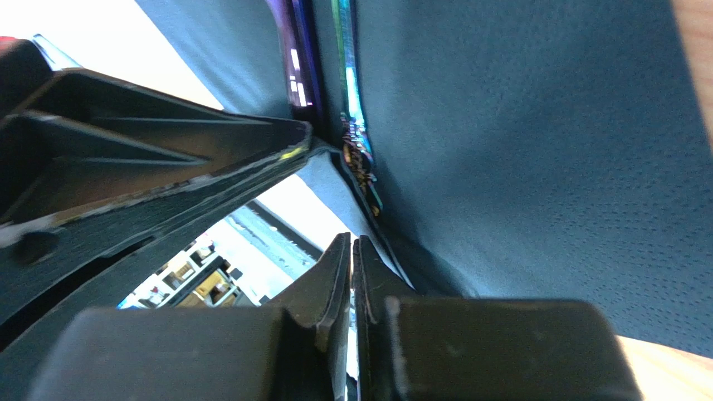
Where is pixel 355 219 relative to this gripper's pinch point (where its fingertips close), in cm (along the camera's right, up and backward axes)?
(0.2, 0.7, -2.8)

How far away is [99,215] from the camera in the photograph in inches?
3.46

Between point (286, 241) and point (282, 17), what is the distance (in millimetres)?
247

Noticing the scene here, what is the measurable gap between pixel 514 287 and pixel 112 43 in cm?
33.8

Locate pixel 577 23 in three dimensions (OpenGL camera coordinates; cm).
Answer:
(4.0, 3.1, -6.3)

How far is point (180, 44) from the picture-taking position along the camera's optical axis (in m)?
0.192

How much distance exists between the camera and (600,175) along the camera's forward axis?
7.9 centimetres

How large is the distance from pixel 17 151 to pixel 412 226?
0.132 metres

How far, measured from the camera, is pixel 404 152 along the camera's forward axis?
0.400 ft

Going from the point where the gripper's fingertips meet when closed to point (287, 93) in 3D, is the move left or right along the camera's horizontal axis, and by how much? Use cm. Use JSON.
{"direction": "left", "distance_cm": 2.4}

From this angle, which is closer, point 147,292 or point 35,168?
point 35,168

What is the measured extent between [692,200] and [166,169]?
129 millimetres

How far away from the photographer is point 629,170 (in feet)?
0.243

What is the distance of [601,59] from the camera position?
64mm

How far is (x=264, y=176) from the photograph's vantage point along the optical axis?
119 millimetres

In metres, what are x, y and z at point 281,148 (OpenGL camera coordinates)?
(-0.023, 0.016, -0.118)

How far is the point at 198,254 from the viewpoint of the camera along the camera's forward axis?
452.9 centimetres

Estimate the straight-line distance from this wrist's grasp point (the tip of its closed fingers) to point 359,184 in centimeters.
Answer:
2.4

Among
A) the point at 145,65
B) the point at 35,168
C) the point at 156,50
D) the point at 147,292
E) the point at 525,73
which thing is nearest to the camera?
the point at 525,73

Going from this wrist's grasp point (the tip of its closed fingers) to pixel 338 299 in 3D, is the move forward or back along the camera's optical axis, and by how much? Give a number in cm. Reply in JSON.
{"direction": "back", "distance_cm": 6.4}

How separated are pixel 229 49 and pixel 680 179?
0.160m

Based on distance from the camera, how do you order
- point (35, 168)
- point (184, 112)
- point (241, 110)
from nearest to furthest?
point (35, 168), point (184, 112), point (241, 110)

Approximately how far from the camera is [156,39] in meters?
0.214

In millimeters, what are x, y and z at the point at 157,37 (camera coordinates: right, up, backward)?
(-114, 95, -209)

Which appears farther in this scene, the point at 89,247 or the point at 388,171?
the point at 388,171

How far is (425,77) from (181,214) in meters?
0.079
